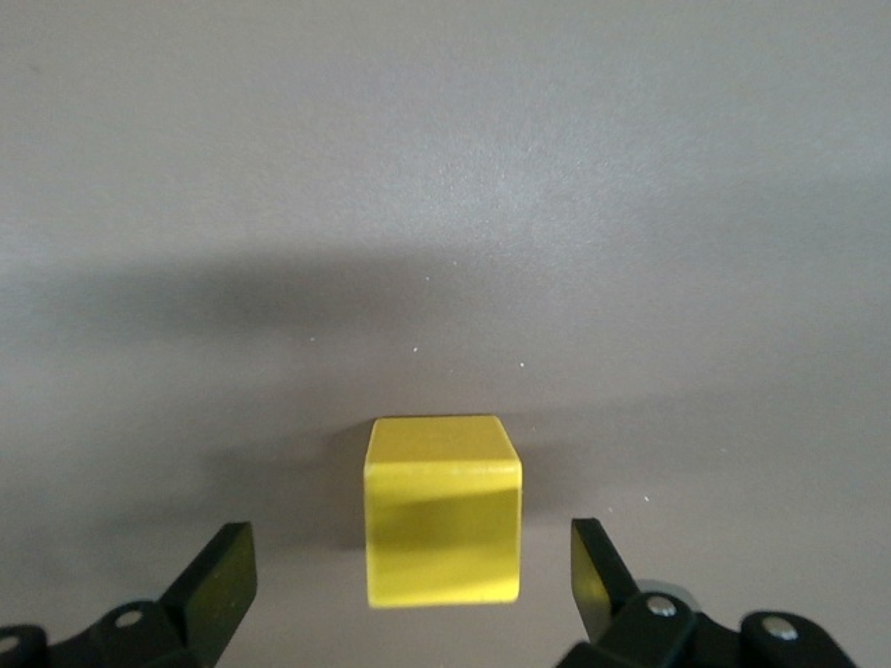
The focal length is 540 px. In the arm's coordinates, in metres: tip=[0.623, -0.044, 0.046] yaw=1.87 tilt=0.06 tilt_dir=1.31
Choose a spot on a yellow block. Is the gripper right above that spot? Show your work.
Yellow block: pixel (443, 476)
Going straight down, the gripper lands at: (413, 532)
Offset right in the image ≈ 0.009 m
Offset up in the image ≈ 0.017 m
Image right, in the arm's axes = (cos(yaw), sin(yaw)) = (cos(1.87), sin(1.87)) = (-0.295, 0.956)
Image up, in the arm's axes = (-sin(yaw), cos(yaw)) = (-0.956, -0.295)
Move = offset right × image right + offset up × image up = 0.009 × (-0.295, 0.956) + 0.017 × (-0.956, -0.295) = (-0.019, 0.004) m
Goal = tip + move = (0.623, -0.044) + (-0.019, 0.004) = (0.604, -0.040) m
Length of the move = √((-0.019)² + 0.004²) = 0.019 m
Lined up (within 0.02 m)? 0.019 < 0.02, so yes
